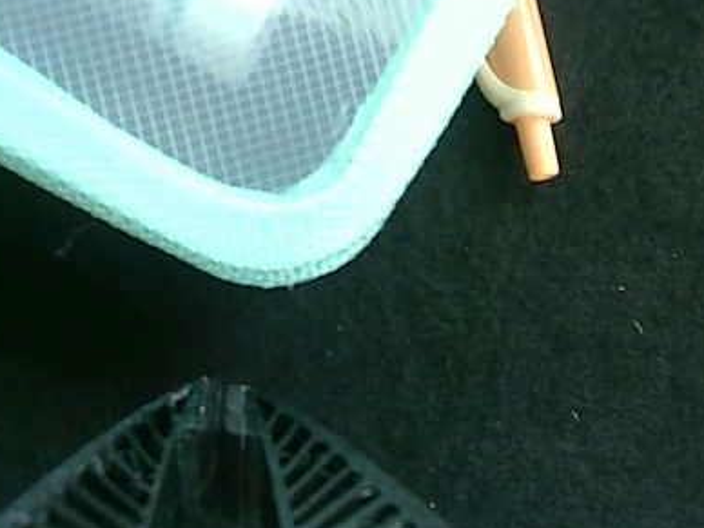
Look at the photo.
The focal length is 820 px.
Input: is the point at 391,146 more distant from the lens than the point at 149,118
True or false?
Output: false
Input: From this vantage point, how far off is the point at 626,115? (Unit: centimeters) Tell me briefly.
Output: Roughly 18.3cm from the viewpoint.
Input: Please determine whether the point at 289,22 is closer to the camera than the point at 461,24. True or false?
Output: false
Input: If I'm looking through this camera, how far away is the point at 501,40? (Unit: centimeters) Tell me briefly.
Output: Somewhere near 16.7cm.
Input: How far is the point at 289,22 located from the point at 626,115? (Unit: centimeters) Tell me briefly.
Output: They're about 7.4cm apart.
Input: i need the depth for the point at 532,396
(Unit: centimeters) Tell me briefly.
Output: About 16.9cm.
Input: In three-dimensional space, how far apart are the point at 149,118 and the point at 532,396? (Unit: centimeters) Tell me briefly.
Output: Close to 9.3cm.
